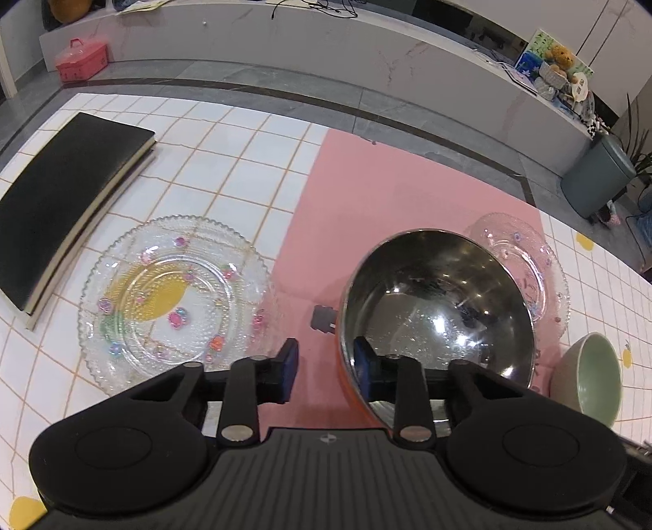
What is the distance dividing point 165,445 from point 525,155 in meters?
1.57

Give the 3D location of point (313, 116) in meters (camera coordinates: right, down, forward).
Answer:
(-0.045, -0.522, 0.933)

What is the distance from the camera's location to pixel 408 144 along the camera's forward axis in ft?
3.14

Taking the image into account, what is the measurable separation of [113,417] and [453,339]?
0.609 ft

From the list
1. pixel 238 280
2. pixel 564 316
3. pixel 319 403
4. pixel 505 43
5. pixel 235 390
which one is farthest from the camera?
pixel 505 43

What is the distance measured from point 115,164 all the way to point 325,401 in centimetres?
25.9

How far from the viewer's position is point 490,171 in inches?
39.58

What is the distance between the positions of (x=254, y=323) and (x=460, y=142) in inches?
45.57

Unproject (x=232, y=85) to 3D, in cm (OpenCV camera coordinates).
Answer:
(-35.7, -70.2, 95.4)

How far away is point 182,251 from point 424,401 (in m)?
0.19

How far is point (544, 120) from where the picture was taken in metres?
0.95

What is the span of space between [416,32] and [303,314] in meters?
1.25

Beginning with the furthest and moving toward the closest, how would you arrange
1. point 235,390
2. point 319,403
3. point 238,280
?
point 238,280 → point 319,403 → point 235,390

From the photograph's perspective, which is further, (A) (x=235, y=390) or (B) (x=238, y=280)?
(B) (x=238, y=280)

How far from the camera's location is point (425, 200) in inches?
11.13

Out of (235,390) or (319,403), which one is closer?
(235,390)

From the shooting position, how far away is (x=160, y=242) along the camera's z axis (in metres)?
0.20

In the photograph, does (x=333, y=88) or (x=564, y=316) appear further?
(x=333, y=88)

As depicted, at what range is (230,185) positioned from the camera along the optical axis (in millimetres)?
248

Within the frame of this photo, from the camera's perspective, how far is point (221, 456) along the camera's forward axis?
0.05m

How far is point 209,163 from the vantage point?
10.06 inches

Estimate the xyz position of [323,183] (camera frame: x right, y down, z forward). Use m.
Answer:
(-0.003, -0.079, 0.266)

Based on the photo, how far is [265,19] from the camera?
852 mm
